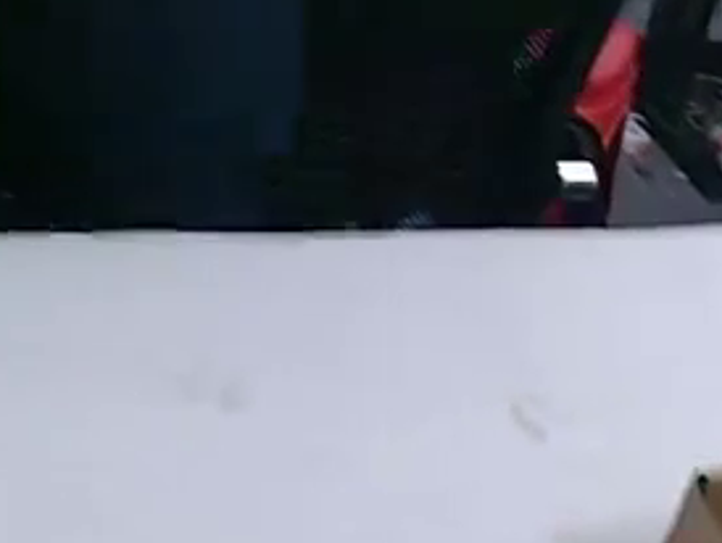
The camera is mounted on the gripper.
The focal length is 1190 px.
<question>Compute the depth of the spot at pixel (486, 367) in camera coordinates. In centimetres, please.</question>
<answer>Around 45.8 centimeters</answer>
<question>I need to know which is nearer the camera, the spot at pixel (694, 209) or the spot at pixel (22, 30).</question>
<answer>The spot at pixel (22, 30)</answer>
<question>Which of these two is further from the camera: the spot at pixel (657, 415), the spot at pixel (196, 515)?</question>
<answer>The spot at pixel (657, 415)</answer>
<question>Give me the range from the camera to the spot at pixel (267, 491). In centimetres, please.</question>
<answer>Around 38.9 centimeters</answer>
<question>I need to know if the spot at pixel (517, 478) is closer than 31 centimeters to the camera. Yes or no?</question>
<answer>No</answer>
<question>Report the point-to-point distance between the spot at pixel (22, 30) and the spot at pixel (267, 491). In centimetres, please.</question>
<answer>Around 24.4 centimeters</answer>
